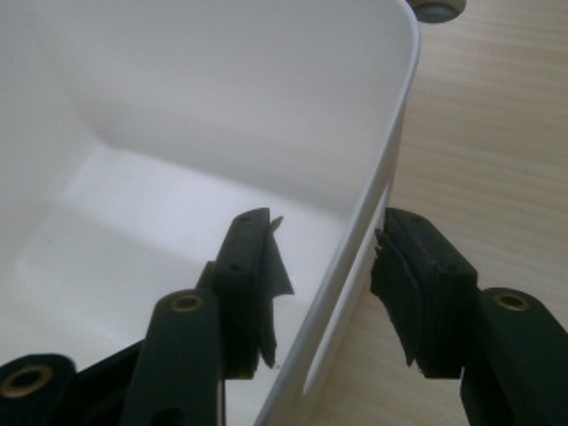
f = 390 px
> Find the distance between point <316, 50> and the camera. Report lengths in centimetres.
Looks like 19.3cm.
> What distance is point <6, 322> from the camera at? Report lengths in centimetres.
About 26.0cm from the camera.
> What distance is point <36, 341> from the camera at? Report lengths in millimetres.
Roughly 255mm from the viewpoint.
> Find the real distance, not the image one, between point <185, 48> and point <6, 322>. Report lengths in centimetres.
Close to 21.6cm.
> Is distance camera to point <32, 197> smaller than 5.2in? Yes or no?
no
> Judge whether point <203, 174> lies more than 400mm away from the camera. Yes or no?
no
